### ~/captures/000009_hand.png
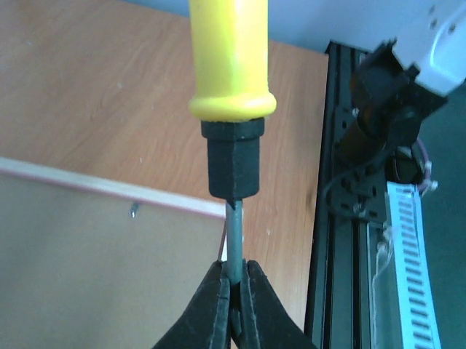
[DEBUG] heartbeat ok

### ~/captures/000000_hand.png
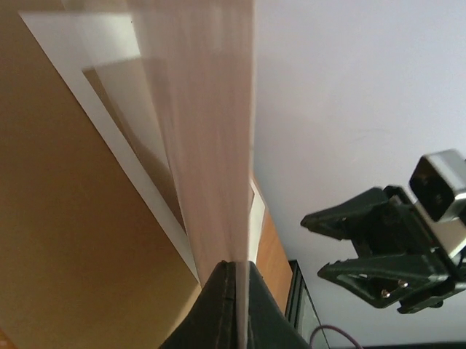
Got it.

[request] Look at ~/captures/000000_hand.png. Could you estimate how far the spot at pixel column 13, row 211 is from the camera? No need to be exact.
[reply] 0.17 m.
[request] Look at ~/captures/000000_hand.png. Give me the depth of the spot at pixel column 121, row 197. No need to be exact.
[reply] 0.26 m.
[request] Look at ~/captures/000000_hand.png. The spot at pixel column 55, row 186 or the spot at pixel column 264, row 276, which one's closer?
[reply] The spot at pixel column 55, row 186.
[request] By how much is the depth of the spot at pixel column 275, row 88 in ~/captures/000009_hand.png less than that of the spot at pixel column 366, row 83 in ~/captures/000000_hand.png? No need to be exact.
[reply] 0.08 m.
